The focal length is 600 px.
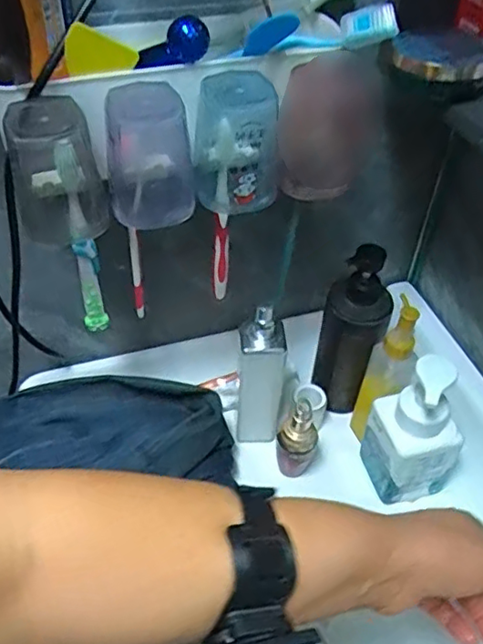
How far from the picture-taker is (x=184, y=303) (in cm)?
67.5

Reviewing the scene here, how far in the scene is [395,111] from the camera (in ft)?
1.900

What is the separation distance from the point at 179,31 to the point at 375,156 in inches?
10.84

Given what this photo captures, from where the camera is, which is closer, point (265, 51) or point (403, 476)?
point (265, 51)

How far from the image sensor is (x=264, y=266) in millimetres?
674

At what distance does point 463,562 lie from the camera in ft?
1.159

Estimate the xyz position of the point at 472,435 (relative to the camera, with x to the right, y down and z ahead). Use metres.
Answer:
(0.286, 0.141, 0.753)

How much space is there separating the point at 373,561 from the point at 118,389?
353mm

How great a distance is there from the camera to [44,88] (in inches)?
15.26

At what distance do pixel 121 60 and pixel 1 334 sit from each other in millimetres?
349

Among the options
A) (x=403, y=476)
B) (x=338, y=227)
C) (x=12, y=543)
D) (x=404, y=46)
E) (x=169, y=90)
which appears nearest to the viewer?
(x=12, y=543)

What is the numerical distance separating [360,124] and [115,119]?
282 millimetres

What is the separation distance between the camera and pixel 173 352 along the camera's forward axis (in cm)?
70.0

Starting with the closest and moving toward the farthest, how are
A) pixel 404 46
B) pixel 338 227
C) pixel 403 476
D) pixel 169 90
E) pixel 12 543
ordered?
1. pixel 12 543
2. pixel 169 90
3. pixel 404 46
4. pixel 403 476
5. pixel 338 227

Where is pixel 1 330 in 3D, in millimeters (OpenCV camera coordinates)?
(-253, 9, 628)

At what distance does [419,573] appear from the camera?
0.349 metres

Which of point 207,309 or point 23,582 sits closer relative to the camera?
point 23,582

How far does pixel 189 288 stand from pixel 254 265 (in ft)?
0.256

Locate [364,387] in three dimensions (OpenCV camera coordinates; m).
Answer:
(0.127, 0.068, 0.625)

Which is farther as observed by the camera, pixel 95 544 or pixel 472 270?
pixel 472 270

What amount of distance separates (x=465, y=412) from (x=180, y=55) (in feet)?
1.830

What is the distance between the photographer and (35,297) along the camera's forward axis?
605mm

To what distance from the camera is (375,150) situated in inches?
23.81
